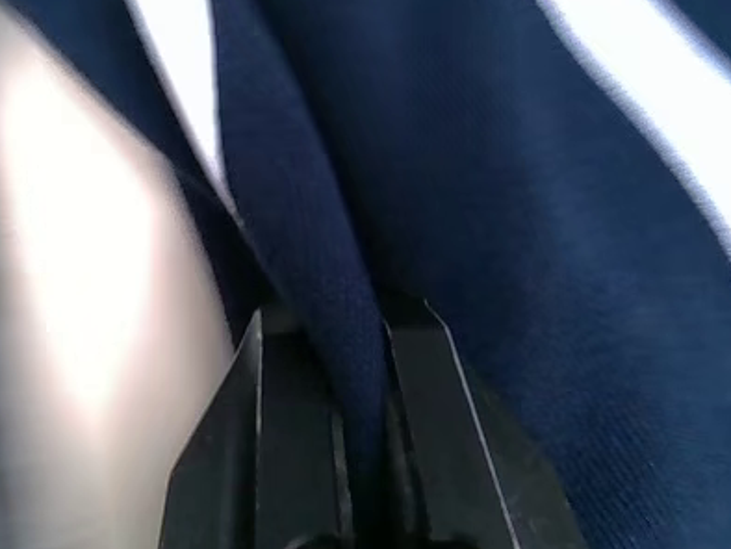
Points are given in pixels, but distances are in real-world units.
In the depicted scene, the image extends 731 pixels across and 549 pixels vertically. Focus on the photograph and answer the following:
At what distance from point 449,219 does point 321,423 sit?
0.033m

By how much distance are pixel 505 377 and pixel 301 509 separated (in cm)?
3.3

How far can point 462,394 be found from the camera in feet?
0.232

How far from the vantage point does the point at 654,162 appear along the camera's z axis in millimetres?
103

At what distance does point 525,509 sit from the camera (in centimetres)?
6.4

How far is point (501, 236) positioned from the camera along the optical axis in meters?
0.089

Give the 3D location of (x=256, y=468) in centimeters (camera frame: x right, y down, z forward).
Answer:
(-0.9, 1.7, 6.3)

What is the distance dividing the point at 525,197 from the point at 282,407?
4.1 cm

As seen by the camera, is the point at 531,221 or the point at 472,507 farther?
the point at 531,221

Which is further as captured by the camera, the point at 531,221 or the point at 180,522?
the point at 531,221

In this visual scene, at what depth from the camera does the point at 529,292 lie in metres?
0.088

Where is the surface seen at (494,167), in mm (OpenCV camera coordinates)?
(15, -13, 91)

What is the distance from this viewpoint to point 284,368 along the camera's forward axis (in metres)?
0.071

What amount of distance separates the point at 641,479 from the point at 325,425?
38mm

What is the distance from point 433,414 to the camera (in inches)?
2.69

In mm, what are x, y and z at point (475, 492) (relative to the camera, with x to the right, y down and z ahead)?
(9, 18, 64)

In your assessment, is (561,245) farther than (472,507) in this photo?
Yes

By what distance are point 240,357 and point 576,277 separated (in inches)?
1.62

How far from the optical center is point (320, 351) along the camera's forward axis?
72 mm

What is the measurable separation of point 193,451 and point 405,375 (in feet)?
0.068

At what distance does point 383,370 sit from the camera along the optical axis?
0.072 metres
